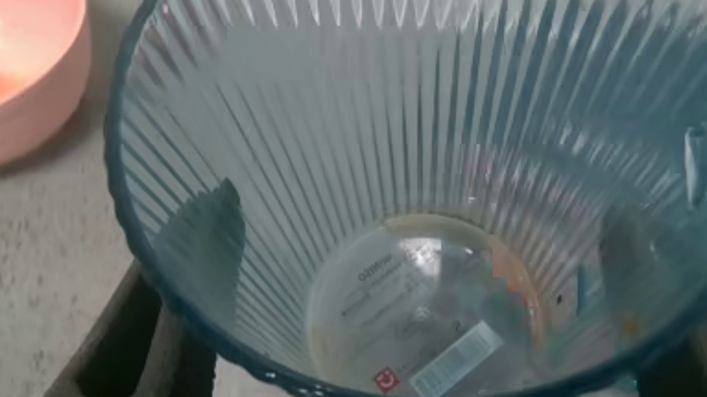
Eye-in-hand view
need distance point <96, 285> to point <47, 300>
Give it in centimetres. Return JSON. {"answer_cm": 2.5}
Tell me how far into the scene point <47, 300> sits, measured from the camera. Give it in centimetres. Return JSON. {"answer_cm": 30.4}
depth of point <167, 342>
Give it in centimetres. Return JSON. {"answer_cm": 8.6}
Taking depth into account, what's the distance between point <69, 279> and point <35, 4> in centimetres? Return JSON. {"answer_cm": 16.3}
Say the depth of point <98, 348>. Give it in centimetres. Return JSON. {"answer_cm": 8.2}
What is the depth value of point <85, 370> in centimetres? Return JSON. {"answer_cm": 7.9}
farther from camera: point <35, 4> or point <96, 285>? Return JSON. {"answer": "point <35, 4>"}
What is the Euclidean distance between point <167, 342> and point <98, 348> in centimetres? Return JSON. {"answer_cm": 0.9}
